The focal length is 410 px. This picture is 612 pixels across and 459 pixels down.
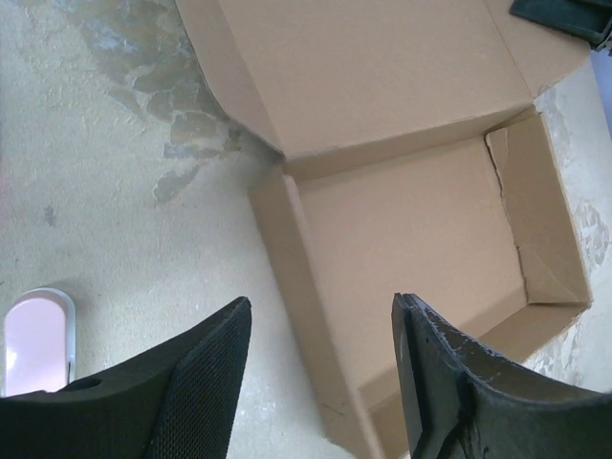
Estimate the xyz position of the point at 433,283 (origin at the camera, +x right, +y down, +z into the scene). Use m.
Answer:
(0.111, 0.047, 0.347)

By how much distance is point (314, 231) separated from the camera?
30.0cm

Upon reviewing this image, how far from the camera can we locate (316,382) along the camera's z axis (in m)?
0.275

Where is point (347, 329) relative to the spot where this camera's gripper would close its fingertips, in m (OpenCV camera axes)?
(0.023, 0.049, 0.157)

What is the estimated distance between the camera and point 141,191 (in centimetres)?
25.3

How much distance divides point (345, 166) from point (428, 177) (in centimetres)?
9.7

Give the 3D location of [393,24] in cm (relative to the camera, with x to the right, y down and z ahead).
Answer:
(6.6, -15.3, 30.2)

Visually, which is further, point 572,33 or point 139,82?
point 572,33

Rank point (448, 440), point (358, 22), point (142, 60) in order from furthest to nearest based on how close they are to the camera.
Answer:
1. point (358, 22)
2. point (142, 60)
3. point (448, 440)

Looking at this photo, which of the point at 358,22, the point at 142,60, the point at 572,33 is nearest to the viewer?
the point at 142,60

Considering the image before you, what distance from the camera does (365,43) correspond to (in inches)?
11.23

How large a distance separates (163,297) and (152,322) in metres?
0.015

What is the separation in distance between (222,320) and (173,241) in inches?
6.05

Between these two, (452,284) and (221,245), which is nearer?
(221,245)

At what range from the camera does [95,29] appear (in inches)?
9.86

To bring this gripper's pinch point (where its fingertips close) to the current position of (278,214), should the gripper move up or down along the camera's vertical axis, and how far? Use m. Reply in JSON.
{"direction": "up", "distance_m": 0.034}

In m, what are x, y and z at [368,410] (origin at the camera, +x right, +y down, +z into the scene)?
(0.047, 0.135, 0.304)

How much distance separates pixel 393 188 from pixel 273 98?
139mm

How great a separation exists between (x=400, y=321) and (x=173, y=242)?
6.55 inches

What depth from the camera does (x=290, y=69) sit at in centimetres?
25.2

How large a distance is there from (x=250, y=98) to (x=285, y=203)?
0.061 m

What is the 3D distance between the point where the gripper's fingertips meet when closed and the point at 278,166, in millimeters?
108

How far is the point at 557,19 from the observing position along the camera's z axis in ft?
1.073

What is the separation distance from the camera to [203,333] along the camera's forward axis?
0.106 metres

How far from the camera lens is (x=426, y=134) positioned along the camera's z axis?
299mm

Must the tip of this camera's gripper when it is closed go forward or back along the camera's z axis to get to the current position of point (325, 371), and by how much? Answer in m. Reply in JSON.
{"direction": "forward", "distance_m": 0.107}

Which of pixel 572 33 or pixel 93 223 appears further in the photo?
pixel 572 33
